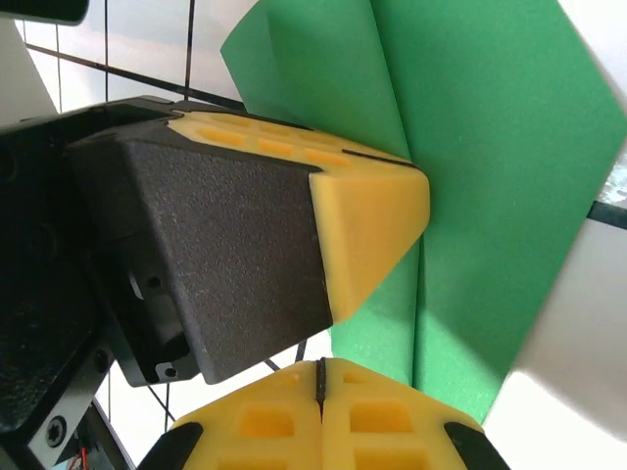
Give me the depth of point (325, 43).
11.5 centimeters
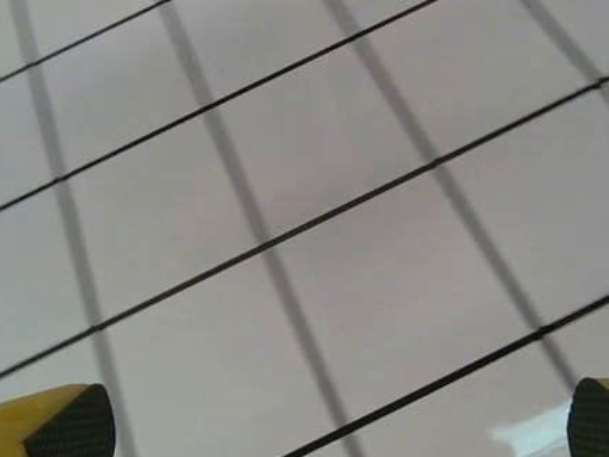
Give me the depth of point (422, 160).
29.6 centimeters
